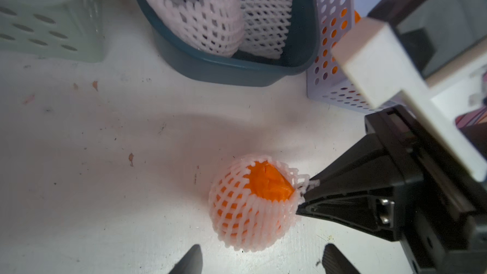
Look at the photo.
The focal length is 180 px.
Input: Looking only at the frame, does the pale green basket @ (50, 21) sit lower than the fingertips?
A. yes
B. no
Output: B. no
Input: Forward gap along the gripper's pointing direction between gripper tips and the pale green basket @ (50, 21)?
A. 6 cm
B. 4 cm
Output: A. 6 cm
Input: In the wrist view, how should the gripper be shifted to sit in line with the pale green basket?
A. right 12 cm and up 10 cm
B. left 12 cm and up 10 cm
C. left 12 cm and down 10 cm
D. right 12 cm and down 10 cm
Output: B. left 12 cm and up 10 cm
